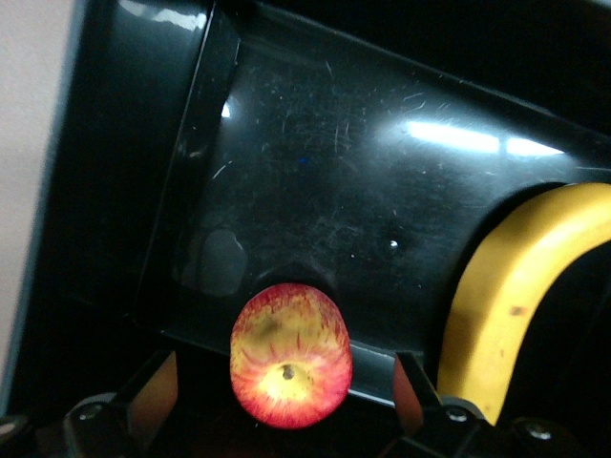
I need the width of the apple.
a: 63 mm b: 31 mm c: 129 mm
a
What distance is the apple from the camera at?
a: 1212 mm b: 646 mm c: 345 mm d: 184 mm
d
